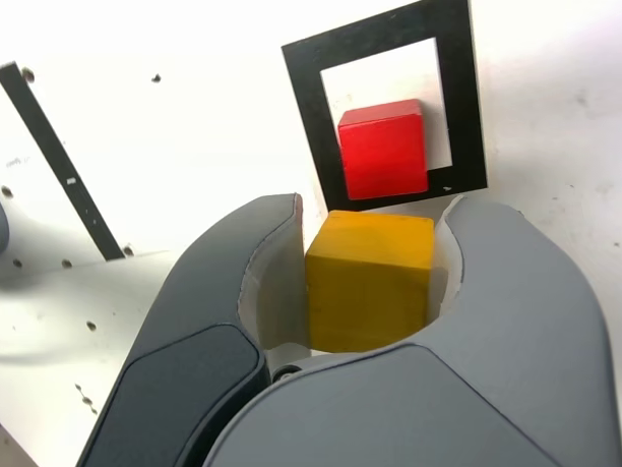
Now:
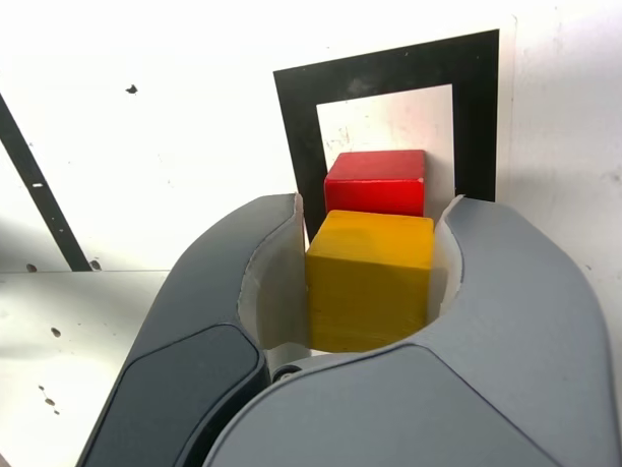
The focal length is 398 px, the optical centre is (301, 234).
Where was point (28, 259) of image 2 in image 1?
[64, 255]
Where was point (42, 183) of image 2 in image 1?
[75, 178]
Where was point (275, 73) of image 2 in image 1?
[283, 48]
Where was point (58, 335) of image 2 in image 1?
[94, 329]
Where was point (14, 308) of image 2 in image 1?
[50, 308]
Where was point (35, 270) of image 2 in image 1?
[69, 265]
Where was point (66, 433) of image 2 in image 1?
hidden
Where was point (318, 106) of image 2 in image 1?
[322, 72]
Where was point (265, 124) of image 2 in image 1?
[277, 94]
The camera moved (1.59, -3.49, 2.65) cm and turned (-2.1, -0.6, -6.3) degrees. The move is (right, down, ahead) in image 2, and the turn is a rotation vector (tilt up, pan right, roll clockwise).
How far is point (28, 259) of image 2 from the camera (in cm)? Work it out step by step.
Match in image 1: (64, 255)
Lens distortion: small
With the camera's turn undone = (64, 255) rotated by (2.1, 0.6, 6.3) degrees = (70, 215)
Disparity in y = 215 − 259 = -44 px
Pixels from centre = 215 − 234 = -19 px
Depth = (focal length × move down − pixels from centre × move ahead) / disparity = (398 × (-3.49) − (-19) × 2.65) / (-44) = (-1389.02 − (-50.35)) / (-44) = -1338.67 / (-44) = 30.4 cm
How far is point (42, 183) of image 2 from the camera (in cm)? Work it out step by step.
Match in image 1: (75, 178)
Lens distortion: small
With the camera's turn undone = (75, 178) rotated by (2.1, 0.6, 6.3) degrees = (87, 139)
Disparity in x = 87 − 42 = 45 px
Pixels from centre = 87 − 301 = -214 px
Depth = (focal length × move right − pixels from centre × move ahead) / disparity = (398 × 1.59 − (-214) × 2.65) / 45 = (632.82 − (-567.1)) / 45 = 1199.92 / 45 = 26.7 cm
